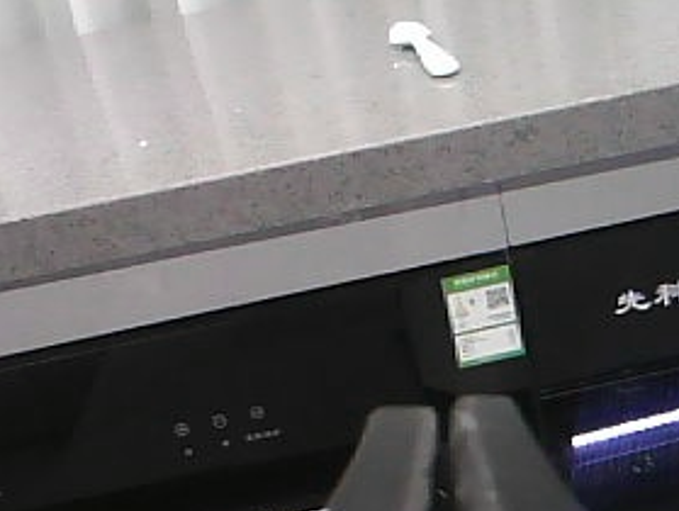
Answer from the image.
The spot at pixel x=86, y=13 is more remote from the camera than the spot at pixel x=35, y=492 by 53.3 cm.
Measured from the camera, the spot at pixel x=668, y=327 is 80.1 cm away.
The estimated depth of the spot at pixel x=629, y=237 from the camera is 77.6 cm.
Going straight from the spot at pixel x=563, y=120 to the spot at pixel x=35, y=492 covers 42.1 cm.
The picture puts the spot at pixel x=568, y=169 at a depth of 75.1 cm.
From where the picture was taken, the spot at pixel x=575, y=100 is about 73.4 cm away.
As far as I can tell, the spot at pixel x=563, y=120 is 73.1 cm from the camera.
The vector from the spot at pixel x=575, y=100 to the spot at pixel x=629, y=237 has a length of 10.3 cm.
